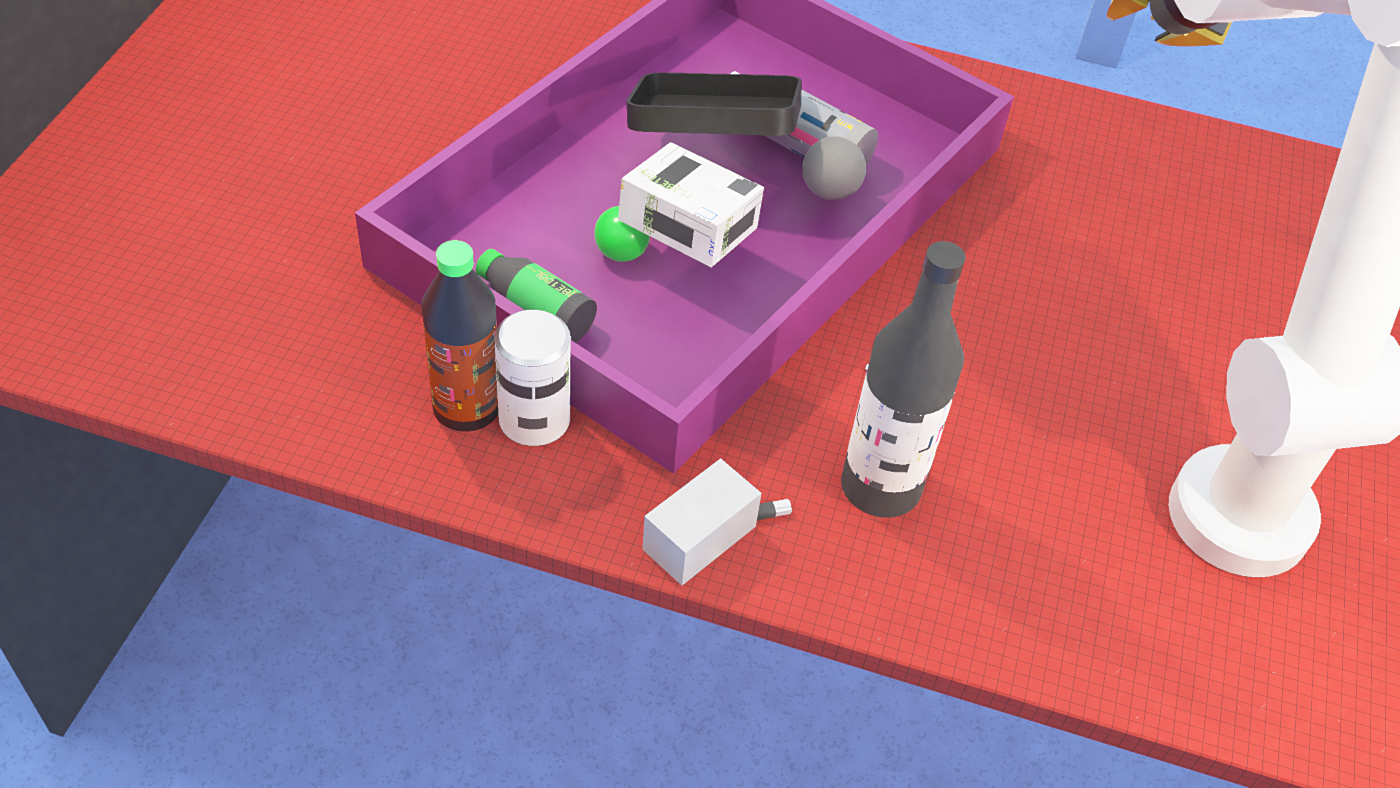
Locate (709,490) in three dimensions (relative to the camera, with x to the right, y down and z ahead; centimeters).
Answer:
(0.8, 8.4, 129.3)

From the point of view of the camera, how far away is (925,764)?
2.069 meters

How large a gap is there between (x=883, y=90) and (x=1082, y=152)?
23.8 centimetres

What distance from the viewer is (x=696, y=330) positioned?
147.5 centimetres

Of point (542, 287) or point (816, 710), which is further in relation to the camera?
point (816, 710)

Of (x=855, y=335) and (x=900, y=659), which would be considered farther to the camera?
(x=855, y=335)

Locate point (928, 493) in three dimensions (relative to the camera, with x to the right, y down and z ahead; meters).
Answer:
(0.211, 0.092, 1.372)

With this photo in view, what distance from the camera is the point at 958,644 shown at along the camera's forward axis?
127.2 cm

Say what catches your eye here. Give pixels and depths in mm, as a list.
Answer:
- plug (774, 509): 1334 mm
- ball (834, 168): 1528 mm

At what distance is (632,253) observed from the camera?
1499 millimetres

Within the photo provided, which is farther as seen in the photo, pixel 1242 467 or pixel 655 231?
pixel 655 231

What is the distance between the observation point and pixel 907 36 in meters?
3.118

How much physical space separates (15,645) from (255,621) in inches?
14.61

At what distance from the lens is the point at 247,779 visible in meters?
1.985

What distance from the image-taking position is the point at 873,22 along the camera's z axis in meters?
3.140

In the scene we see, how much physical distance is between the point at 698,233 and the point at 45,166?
27.73 inches

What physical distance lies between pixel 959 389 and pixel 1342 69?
7.022 feet

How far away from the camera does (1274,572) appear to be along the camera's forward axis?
52.45 inches
